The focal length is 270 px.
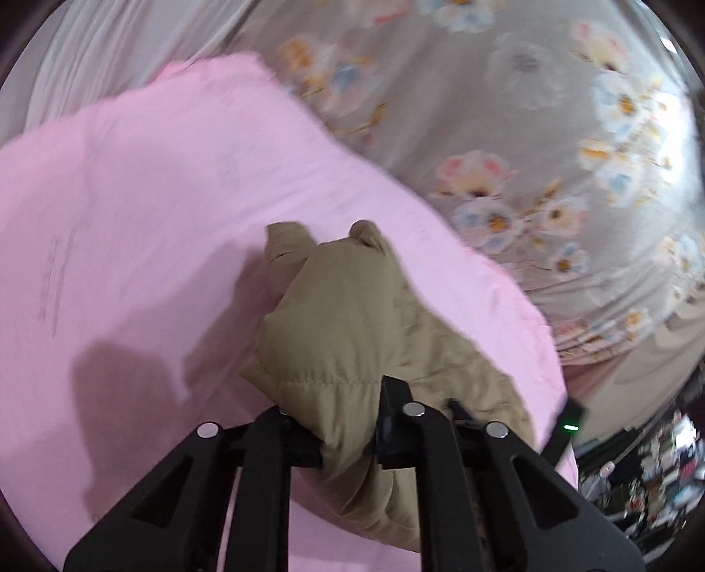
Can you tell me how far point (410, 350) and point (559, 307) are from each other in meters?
0.900

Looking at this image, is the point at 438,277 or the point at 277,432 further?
the point at 438,277

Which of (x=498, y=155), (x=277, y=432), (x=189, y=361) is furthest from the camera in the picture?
(x=498, y=155)

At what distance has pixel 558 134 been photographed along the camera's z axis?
461mm

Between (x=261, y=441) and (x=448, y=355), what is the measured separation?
289mm

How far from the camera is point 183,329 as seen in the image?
0.203m

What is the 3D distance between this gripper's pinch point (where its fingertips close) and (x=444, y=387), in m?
0.207

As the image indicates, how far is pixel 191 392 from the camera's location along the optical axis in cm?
17.8

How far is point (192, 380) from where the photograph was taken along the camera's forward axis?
0.606ft

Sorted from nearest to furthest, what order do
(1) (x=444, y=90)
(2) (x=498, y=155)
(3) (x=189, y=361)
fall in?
(3) (x=189, y=361), (1) (x=444, y=90), (2) (x=498, y=155)

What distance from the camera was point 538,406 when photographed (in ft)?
1.832

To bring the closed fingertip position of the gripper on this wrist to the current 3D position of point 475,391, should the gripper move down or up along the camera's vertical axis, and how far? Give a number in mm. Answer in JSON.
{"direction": "down", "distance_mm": 105}

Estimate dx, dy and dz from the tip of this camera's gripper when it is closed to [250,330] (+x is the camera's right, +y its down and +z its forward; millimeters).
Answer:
(-97, 9, 115)

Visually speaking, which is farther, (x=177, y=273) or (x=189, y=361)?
(x=177, y=273)

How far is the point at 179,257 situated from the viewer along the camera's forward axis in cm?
23.5

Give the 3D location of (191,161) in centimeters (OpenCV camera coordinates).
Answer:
(-23.1, -17.8, 31.0)

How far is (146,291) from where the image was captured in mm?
195

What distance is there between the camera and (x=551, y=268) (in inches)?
29.50

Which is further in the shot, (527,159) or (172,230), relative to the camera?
(527,159)

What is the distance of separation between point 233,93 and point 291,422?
1.912ft

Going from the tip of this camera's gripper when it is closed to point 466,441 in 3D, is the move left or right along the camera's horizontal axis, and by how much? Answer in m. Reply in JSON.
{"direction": "right", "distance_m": 0.035}

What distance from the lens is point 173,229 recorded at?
0.246 m

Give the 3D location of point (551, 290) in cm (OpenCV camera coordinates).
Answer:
(73.8, 2.1, 80.5)

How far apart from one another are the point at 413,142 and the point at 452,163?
0.119 m

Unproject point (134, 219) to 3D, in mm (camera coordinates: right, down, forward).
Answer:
(-235, -71, 216)

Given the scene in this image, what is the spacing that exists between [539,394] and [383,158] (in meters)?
0.812

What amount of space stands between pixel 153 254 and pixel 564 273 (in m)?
1.076
